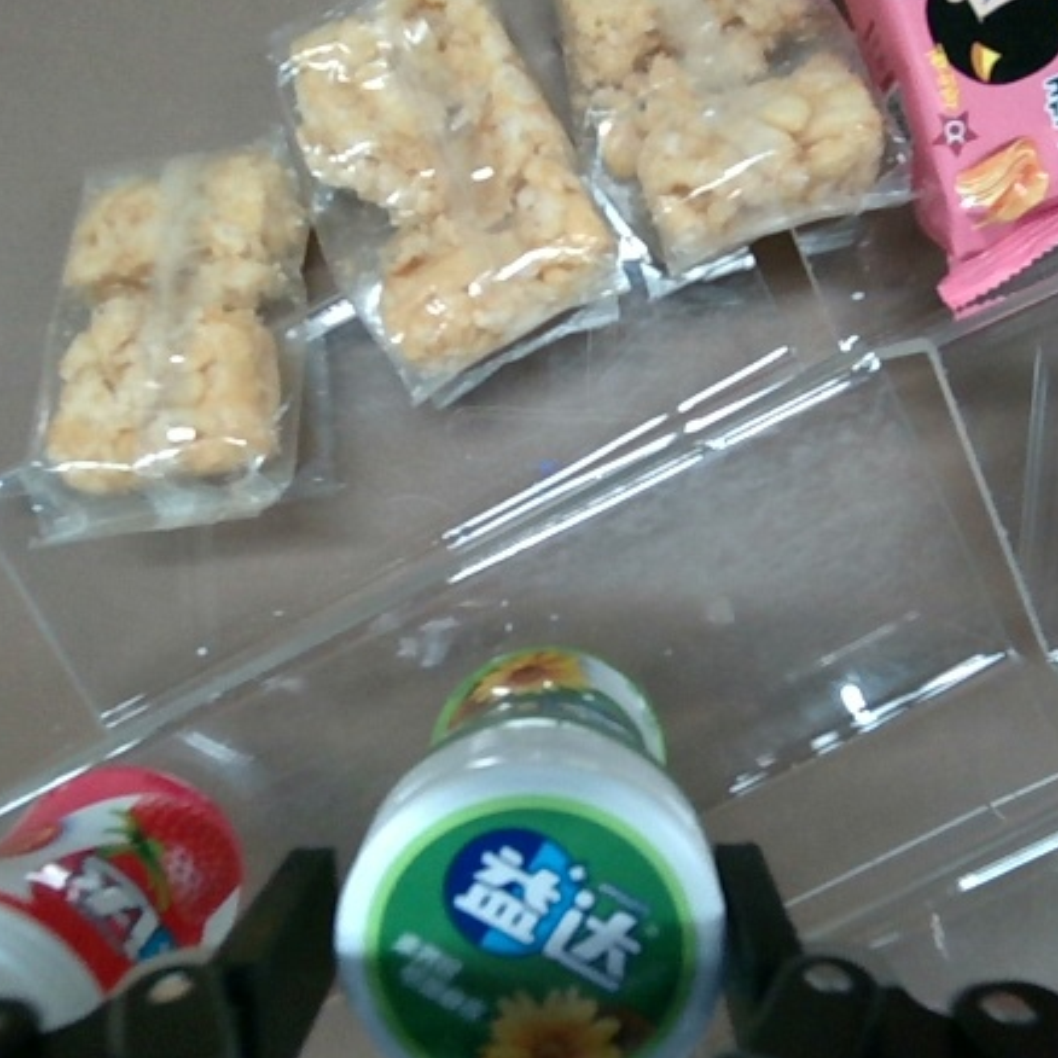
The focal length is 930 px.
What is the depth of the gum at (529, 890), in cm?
13.0
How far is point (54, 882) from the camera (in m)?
0.155
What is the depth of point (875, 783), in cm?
29.6
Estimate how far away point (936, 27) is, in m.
0.212
